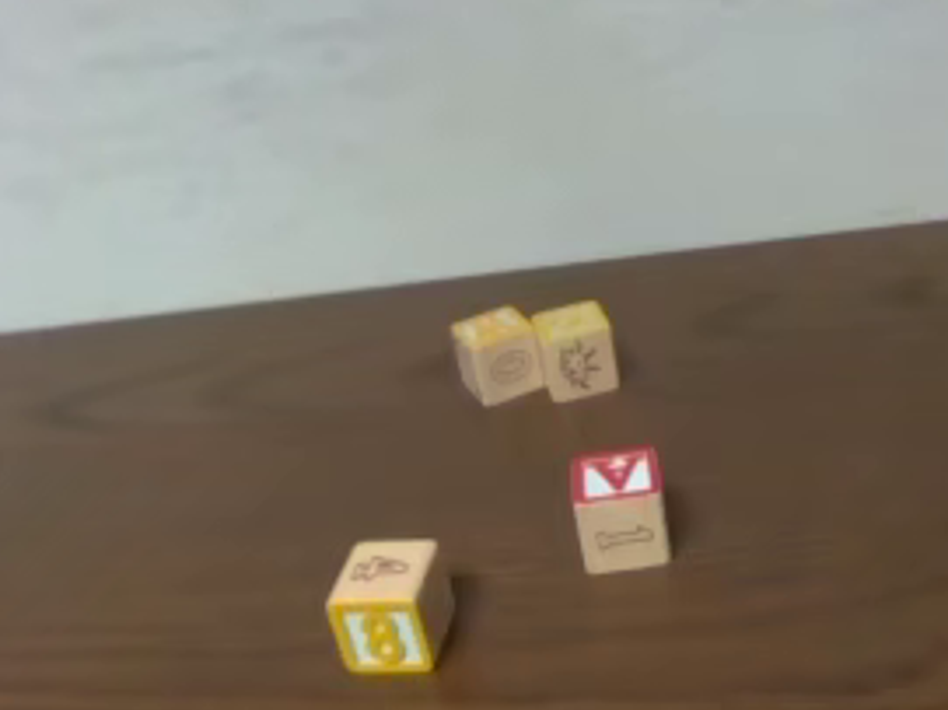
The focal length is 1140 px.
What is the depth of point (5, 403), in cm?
57.8
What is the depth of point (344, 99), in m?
0.58
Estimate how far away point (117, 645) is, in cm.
39.7
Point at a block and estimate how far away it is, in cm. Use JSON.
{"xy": [393, 585], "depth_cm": 35.2}
